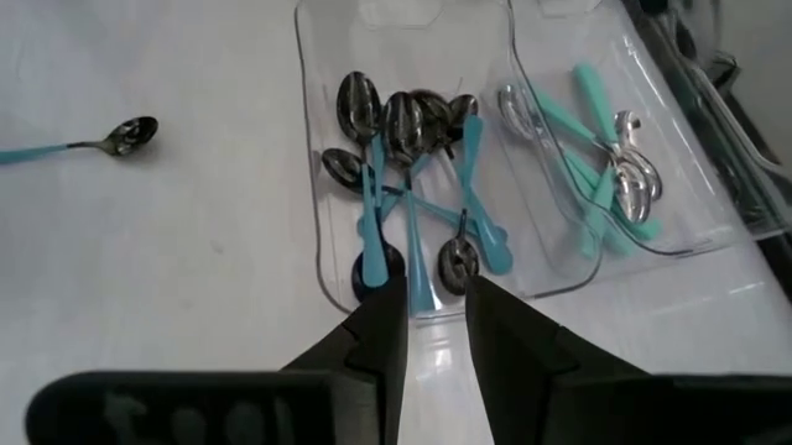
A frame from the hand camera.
[INFO] lateral correction for the black-spoon tub @ x=324, y=265: Left.
[INFO] gripper advance to level with the black-spoon tub @ x=324, y=265: 203 millimeters.
